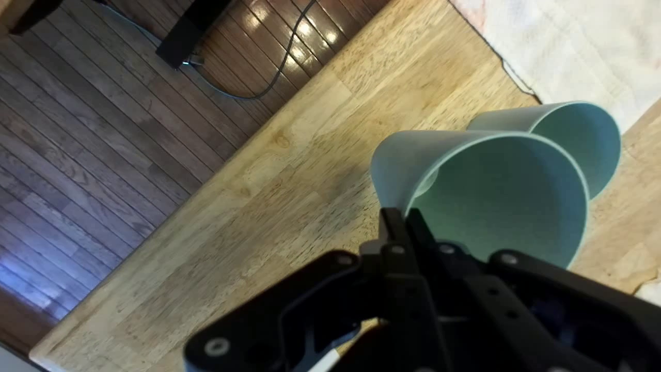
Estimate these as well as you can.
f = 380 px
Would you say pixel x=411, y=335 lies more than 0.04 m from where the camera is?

yes

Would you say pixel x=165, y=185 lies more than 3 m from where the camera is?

no

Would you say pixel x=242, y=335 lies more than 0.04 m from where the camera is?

yes

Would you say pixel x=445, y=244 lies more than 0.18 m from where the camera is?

no

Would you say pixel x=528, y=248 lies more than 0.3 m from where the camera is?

no

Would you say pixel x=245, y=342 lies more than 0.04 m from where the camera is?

yes

